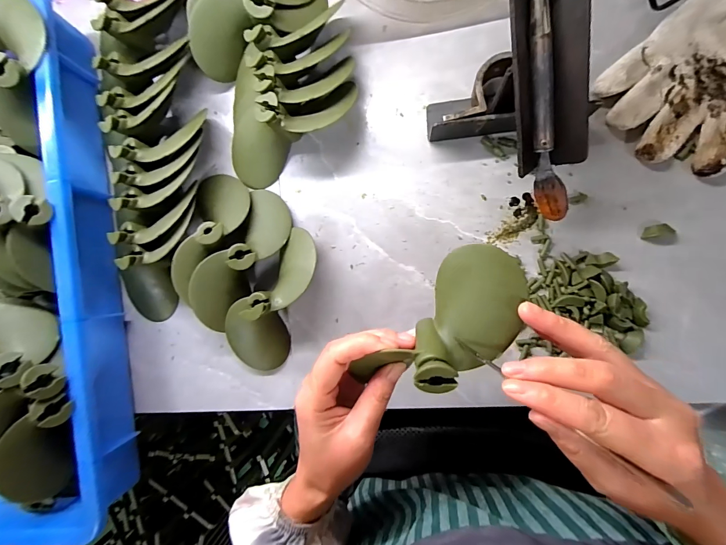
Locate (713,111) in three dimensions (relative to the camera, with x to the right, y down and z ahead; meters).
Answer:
(0.315, -0.144, 0.308)

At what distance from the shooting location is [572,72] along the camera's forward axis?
0.251 metres

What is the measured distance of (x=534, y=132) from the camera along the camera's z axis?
0.889 ft

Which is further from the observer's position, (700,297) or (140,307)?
(140,307)

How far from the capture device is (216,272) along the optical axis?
1.127ft

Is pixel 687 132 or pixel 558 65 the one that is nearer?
pixel 558 65

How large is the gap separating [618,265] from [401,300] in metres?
0.209

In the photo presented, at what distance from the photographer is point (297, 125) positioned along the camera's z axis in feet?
1.081

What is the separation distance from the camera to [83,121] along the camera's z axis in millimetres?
380

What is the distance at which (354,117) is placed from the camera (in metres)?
0.369

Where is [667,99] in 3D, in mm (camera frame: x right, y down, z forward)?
(279, -159, 315)

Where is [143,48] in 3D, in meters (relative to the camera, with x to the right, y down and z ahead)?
(-0.242, -0.247, 0.378)

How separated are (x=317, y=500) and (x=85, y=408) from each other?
24.6 cm

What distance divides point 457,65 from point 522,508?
414 mm

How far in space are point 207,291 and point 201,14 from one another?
0.896 ft

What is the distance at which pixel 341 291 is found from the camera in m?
0.367

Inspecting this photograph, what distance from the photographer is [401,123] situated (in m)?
0.361

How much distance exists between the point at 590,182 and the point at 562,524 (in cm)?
29.2

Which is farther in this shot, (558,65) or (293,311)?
(293,311)

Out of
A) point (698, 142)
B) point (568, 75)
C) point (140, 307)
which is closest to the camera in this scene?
point (568, 75)

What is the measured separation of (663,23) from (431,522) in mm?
477

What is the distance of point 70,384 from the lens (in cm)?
32.4

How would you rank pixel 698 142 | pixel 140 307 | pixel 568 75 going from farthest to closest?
pixel 140 307 → pixel 698 142 → pixel 568 75
